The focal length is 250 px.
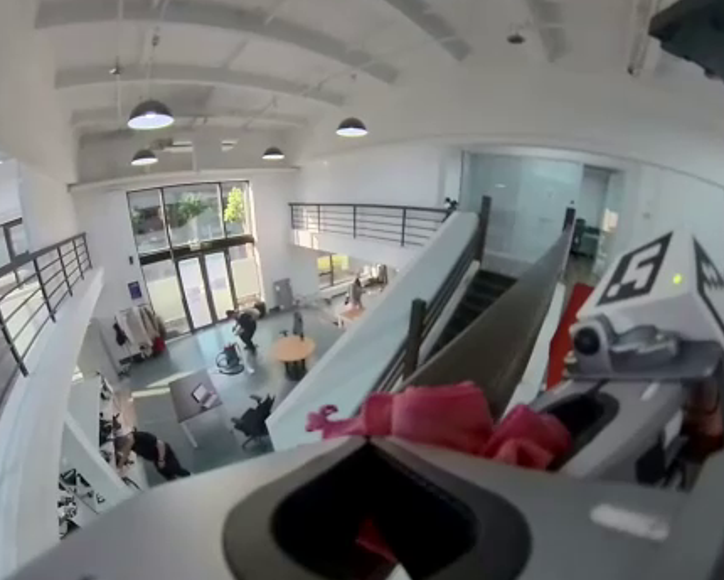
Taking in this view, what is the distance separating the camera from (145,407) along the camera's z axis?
398.2cm

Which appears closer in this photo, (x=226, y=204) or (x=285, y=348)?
(x=285, y=348)

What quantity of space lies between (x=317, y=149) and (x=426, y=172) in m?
3.16

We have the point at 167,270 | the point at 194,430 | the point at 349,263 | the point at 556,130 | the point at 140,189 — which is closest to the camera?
the point at 556,130

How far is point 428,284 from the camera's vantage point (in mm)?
3251

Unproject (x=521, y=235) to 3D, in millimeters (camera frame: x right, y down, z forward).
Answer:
(3533, -1270, 5105)

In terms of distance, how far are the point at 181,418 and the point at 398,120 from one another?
6645 mm

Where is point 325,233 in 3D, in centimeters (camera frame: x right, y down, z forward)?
(-99.7, -157.3, 693.9)

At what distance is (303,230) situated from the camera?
304.80 inches

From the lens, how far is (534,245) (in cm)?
495.3

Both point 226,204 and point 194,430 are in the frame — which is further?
point 226,204

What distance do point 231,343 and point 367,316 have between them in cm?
538.8

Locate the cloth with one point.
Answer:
[453, 417]

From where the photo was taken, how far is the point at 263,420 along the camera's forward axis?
3.44 meters

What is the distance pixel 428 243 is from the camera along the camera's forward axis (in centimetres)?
326.8

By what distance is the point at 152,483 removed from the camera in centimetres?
251.8

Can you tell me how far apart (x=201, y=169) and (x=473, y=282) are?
5.76 m

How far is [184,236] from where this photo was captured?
6.04 meters
